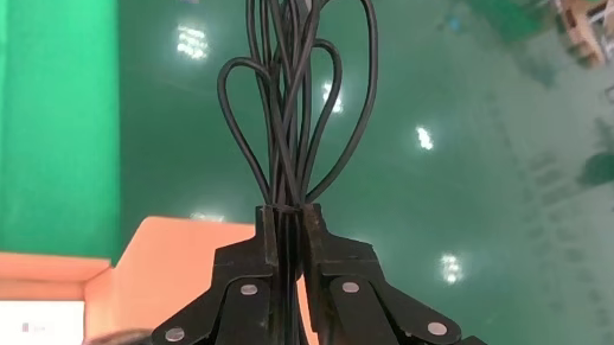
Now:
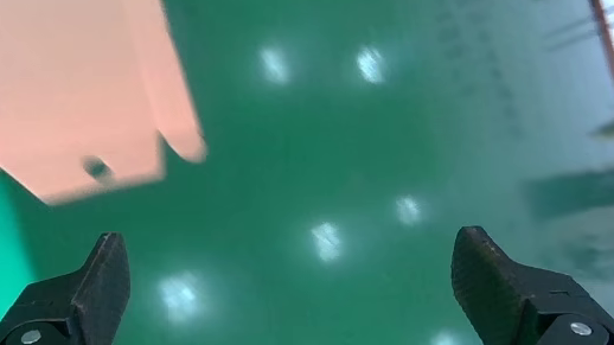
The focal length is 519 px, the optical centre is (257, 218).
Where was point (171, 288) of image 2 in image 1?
out of view
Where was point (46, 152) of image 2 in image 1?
out of view
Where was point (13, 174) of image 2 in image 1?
out of view
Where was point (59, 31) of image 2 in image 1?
out of view
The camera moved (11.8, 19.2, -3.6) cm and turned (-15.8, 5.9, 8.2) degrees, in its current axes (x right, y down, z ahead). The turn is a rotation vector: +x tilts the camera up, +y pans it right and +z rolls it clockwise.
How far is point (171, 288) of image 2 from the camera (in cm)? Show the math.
Match in image 1: out of view, so can't triangulate
Depth ≈ 57.1 cm
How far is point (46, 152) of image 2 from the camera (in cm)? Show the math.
Match in image 1: out of view, so can't triangulate
Depth ≈ 47.0 cm
